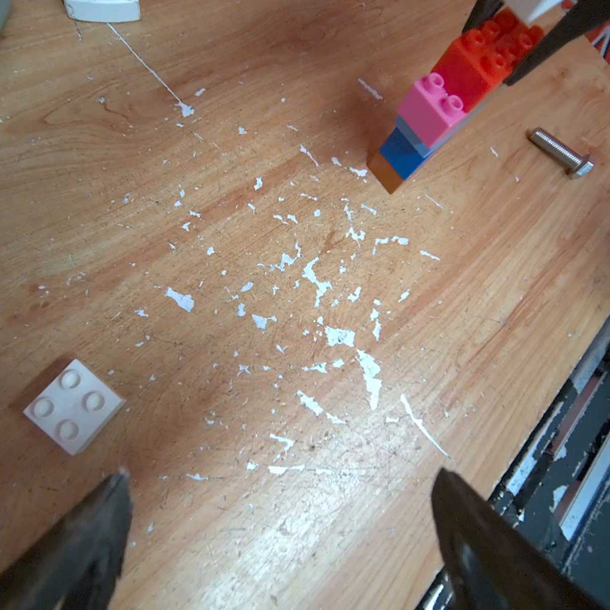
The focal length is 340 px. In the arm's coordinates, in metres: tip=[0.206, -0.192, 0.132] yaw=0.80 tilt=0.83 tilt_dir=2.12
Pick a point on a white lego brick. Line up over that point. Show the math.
White lego brick: at (77, 405)
Where the gripper would land: (225, 452)
Gap right in the image: about -0.079 m
Gap up in the image: about 0.024 m
Image right, in the arm's axes = (cos(yaw), sin(yaw)) = (cos(0.80), sin(0.80)) = (0.697, 0.717)
Image up, in the arm's axes = (-sin(yaw), cos(yaw)) = (-0.717, 0.697)
Move = gap right * image right + gap up * image up = -0.079 * (0.697, 0.717) + 0.024 * (-0.717, 0.697) = (-0.072, -0.040) m
New position = tip + move = (0.206, -0.192) + (-0.072, -0.040) = (0.134, -0.232) m
Length of the move = sqrt((-0.072)^2 + (-0.040)^2) = 0.082 m
Lined up before the move (within 0.02 m)? 0.082 >= 0.02, so no
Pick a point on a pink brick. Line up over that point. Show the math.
Pink brick: at (429, 109)
Where the gripper would land: (225, 452)
Gap right in the image: about 0.097 m
Gap up in the image: about 0.174 m
Image right, in the arm's axes = (cos(yaw), sin(yaw)) = (cos(0.80), sin(0.80)) = (0.697, 0.717)
Image up, in the arm's axes = (-sin(yaw), cos(yaw)) = (-0.717, 0.697)
Move = gap right * image right + gap up * image up = 0.097 * (0.697, 0.717) + 0.174 * (-0.717, 0.697) = (-0.057, 0.191) m
New position = tip + move = (0.206, -0.192) + (-0.057, 0.191) = (0.149, -0.001) m
Length of the move = sqrt((-0.057)^2 + 0.191^2) = 0.199 m
Lined up before the move (within 0.02 m)? 0.199 >= 0.02, so no
